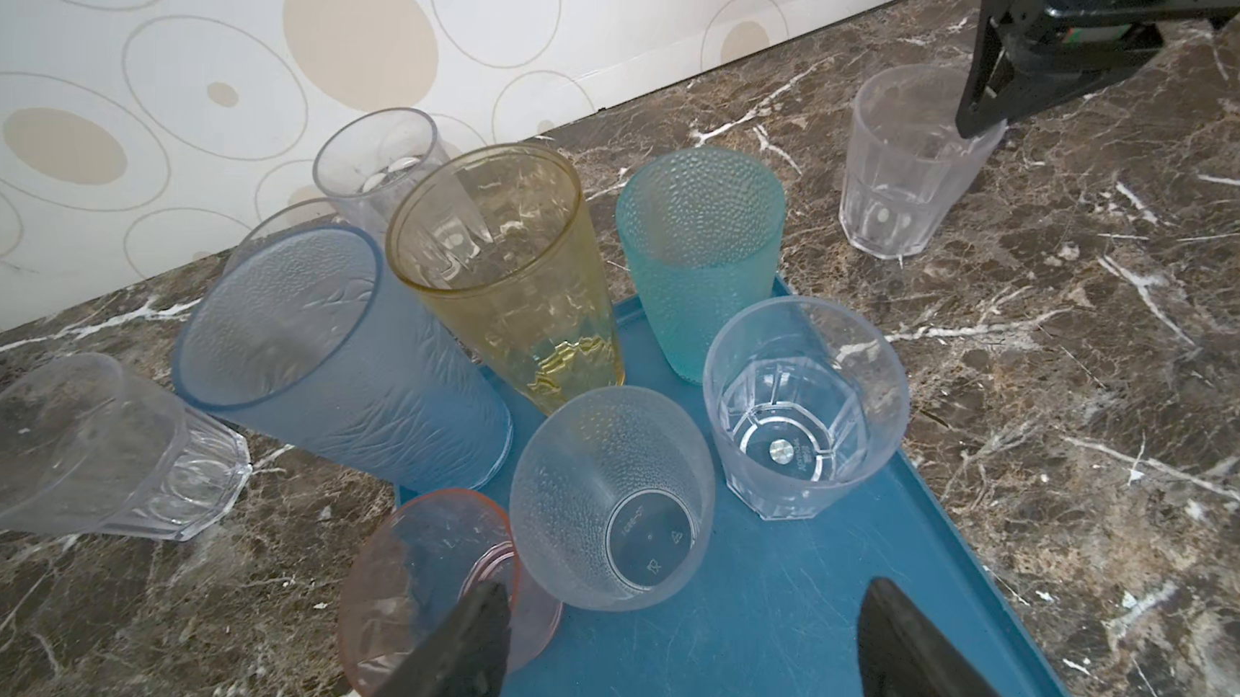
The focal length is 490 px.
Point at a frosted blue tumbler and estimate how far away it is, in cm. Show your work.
Pixel: (370, 411)
Endpoints: (320, 455), (389, 273)
Apparent size = sqrt((389 - 320)**2 + (455 - 273)**2) = 195 px
Physical size ~ 7.9 cm
Distance from the camera = focal length * physical size / apparent size = 490 * 7.9 / 195 = 19.9 cm
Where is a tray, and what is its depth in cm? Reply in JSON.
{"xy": [721, 675], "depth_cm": 23.0}
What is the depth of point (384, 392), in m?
0.198
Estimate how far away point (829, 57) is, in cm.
47.2
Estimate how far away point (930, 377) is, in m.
0.299
